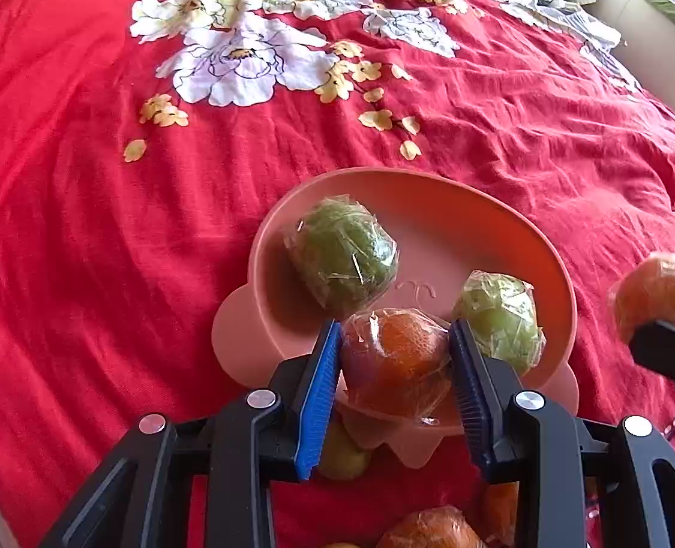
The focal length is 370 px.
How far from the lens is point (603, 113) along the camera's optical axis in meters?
0.280

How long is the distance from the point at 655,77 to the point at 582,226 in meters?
1.667

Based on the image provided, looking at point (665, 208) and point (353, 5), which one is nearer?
point (665, 208)

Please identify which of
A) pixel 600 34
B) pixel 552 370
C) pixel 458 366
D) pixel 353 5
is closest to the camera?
pixel 458 366

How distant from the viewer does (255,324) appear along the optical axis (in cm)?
14.7

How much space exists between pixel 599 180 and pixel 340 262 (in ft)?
0.815

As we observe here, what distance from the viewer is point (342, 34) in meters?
0.304

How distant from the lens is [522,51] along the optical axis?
34.8 cm

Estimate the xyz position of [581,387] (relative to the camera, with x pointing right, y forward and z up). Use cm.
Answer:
(12.3, 15.4, -6.3)

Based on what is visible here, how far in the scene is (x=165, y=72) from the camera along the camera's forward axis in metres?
0.236

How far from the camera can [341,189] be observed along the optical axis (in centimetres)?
19.0

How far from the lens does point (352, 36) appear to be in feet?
0.987

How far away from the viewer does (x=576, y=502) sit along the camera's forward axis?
4.5 cm

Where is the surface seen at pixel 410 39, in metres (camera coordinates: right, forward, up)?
(0.063, 0.296, 0.224)

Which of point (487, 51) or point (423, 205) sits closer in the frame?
point (423, 205)

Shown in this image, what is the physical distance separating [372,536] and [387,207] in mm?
161

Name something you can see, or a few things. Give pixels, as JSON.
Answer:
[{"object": "red flowered bedspread", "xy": [63, 218]}]

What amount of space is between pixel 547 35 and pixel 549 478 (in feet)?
1.951
